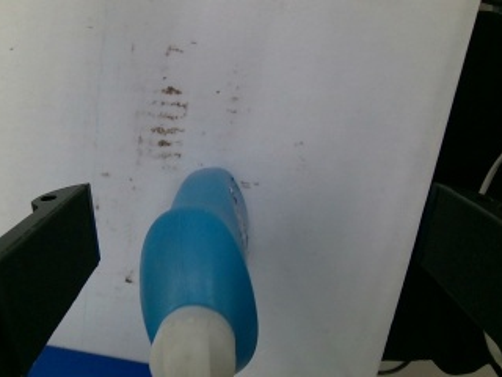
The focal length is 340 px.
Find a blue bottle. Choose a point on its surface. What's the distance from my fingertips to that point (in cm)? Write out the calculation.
Where the fingertips would meet: pixel (256, 211), depth ≈ 11.4 cm
Blue bottle: pixel (196, 288), depth ≈ 14.3 cm
Ahead = object depth − fingertip depth = 14.3 − 11.4 = 2.9 cm
Right of the fingertips ≈ -2.3 cm
Down from the fingertips ≈ 3.4 cm
Straight-line distance = √(ahead² + right² + down²) = √(2.9² + (-2.3)² + 3.4²) = 5.0 cm
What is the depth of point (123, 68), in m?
0.29
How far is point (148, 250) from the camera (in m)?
0.16
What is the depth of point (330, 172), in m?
0.30
